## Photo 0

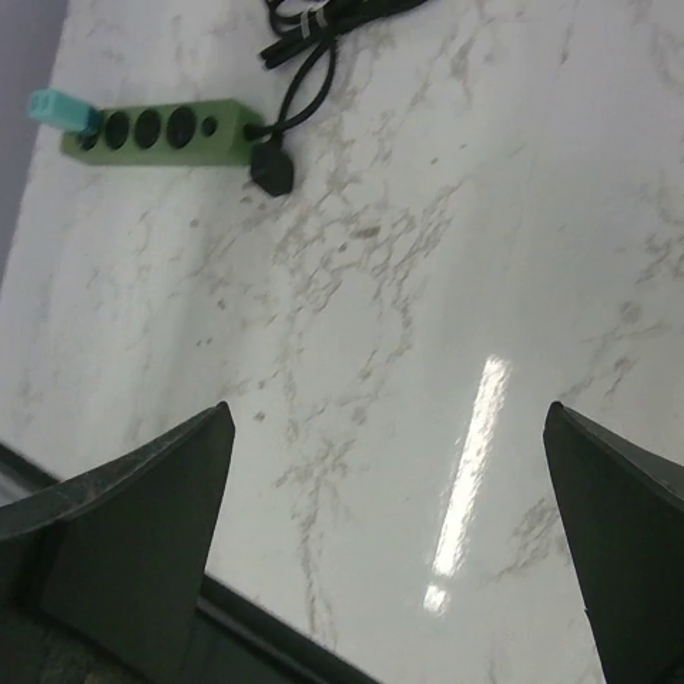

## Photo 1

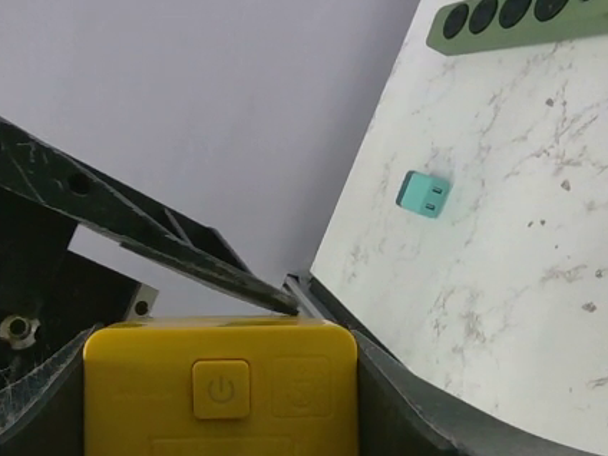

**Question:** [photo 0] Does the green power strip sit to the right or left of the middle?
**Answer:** left

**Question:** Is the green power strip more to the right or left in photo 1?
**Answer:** right

